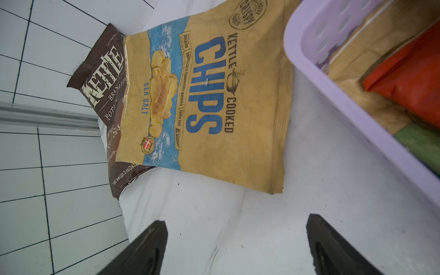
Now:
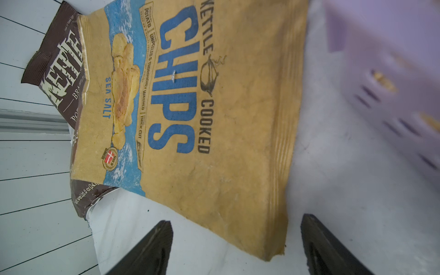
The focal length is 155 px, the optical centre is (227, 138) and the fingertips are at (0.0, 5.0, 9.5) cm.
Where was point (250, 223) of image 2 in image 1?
[261, 171]
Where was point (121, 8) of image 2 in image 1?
[162, 32]
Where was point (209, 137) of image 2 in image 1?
[232, 121]
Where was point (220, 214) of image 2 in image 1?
[241, 168]
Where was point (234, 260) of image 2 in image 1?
[248, 208]
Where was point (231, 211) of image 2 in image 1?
[248, 166]
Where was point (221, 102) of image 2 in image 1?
[241, 98]
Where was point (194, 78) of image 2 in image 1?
[222, 83]
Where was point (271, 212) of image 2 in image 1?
[274, 164]
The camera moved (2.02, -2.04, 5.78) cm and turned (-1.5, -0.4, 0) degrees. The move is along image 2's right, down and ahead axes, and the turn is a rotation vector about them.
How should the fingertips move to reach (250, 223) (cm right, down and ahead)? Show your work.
Same point in image 1: (261, 171)
Lens distortion: small
With the camera's turn undone = (261, 171) rotated by (1.5, 0.4, 0) degrees = (262, 167)
Shift in y = 167 − 223 = -56 px
Pixels from centre = 167 − 138 = 29 px
Depth = (focal length × move down − pixels from centre × move ahead) / shift = (155 × (-2.04) − 29 × 5.78) / (-56) = (-316.2 − 167.62) / (-56) = -483.82 / (-56) = 8.6 cm
Right of the camera ≈ 1.3 cm
Down from the camera ≈ 4.5 cm
From the fingertips = (right, down, depth) − fingertips = (1.3, 4.5, 8.6) − (0.0, 5.0, 9.5) = (1.3, -0.5, -0.9) cm
Between the fingers? yes
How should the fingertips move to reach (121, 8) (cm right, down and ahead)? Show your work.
Same point in image 1: (162, 32)
Lens distortion: small
With the camera's turn undone = (162, 32) rotated by (1.5, 0.4, 0) degrees = (162, 26)
Shift in x = 162 − 121 = 41 px
Pixels from centre = 162 − 227 = -65 px
Depth = (focal length × move right − pixels from centre × move ahead) / shift = (155 × 2.02 − (-65) × 5.78) / 41 = (313.1 − (-375.7)) / 41 = 688.8 / 41 = 16.8 cm
Right of the camera ≈ -11.6 cm
Down from the camera ≈ -13.2 cm
From the fingertips = (right, down, depth) − fingertips = (-11.6, -13.2, 16.8) − (0.0, 5.0, 9.5) = (-11.6, -18.2, 7.3) cm
Between the fingers? no
